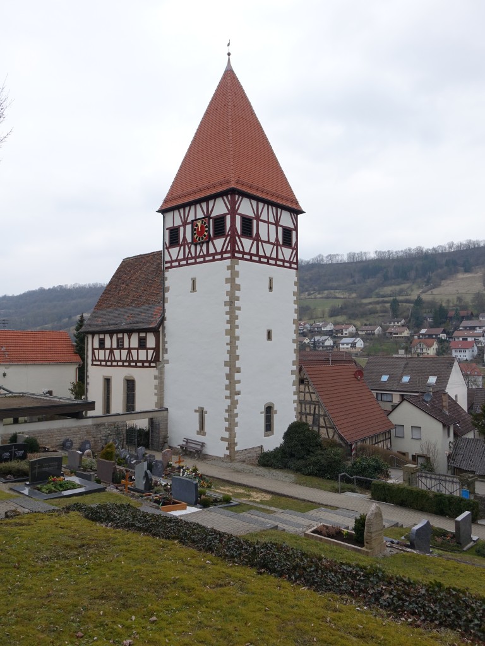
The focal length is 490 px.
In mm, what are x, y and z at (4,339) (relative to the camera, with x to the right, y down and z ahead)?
(-15968, 1079, 32781)

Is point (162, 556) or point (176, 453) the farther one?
point (176, 453)

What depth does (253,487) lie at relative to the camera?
18062 millimetres

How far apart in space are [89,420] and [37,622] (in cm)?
1659

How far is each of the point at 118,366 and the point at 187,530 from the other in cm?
1838

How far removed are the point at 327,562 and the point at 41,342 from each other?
3027 centimetres

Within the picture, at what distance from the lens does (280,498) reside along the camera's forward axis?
55.5 feet

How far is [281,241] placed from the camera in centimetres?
2477

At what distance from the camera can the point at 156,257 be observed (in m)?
28.4

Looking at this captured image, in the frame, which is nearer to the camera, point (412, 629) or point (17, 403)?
point (412, 629)

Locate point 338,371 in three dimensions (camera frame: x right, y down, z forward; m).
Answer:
(5.47, 2.80, 28.00)

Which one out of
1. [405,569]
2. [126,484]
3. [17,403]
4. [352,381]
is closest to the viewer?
[405,569]

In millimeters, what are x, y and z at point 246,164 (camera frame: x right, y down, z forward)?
(201, -7773, 23953)

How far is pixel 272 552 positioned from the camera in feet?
29.1

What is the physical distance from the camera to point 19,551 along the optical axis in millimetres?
8547

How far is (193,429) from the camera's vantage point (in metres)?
23.4

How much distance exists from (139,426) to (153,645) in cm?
1948

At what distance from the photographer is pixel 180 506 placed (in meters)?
13.5

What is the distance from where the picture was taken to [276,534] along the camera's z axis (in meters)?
11.1

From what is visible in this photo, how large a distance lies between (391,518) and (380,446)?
1123cm

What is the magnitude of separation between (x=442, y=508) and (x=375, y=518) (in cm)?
741

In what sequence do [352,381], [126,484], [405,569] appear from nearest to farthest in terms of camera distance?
[405,569], [126,484], [352,381]

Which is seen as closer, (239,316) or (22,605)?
(22,605)
